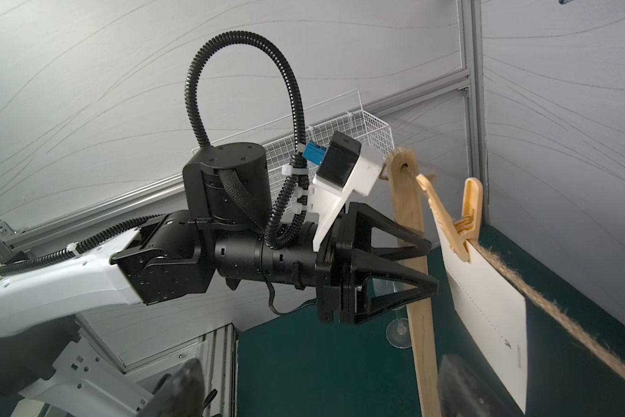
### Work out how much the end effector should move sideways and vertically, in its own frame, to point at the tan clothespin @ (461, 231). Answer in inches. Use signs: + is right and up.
(4.0, -1.4)

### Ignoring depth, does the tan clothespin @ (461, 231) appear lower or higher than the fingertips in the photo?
higher

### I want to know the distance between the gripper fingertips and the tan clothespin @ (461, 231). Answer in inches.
6.7

